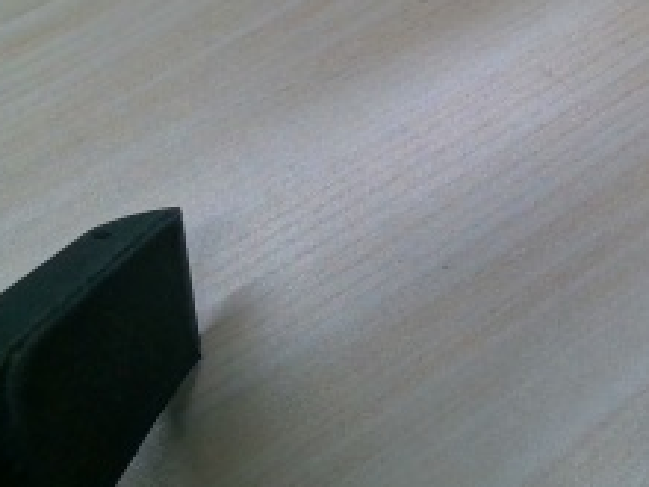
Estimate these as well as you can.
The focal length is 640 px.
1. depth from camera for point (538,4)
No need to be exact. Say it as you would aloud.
twelve centimetres
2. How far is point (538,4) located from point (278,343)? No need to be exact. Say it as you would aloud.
eight centimetres
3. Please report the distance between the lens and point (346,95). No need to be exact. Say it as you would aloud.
twelve centimetres
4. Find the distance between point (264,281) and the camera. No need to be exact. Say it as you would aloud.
eleven centimetres
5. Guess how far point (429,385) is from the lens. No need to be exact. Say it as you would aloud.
ten centimetres
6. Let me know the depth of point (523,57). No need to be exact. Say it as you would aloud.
twelve centimetres
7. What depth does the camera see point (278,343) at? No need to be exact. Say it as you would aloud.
ten centimetres
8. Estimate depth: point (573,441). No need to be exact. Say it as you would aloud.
nine centimetres
